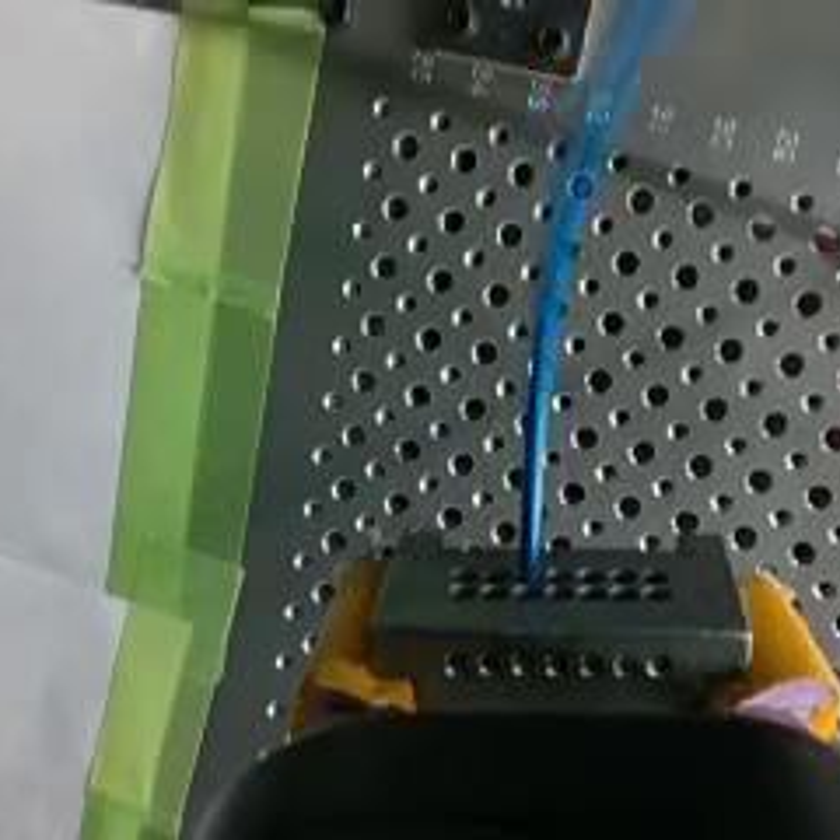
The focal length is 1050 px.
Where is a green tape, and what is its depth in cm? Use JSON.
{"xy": [246, 54], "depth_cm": 35.2}
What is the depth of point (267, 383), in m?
0.372
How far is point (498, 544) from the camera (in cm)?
37.0
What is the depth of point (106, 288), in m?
0.376
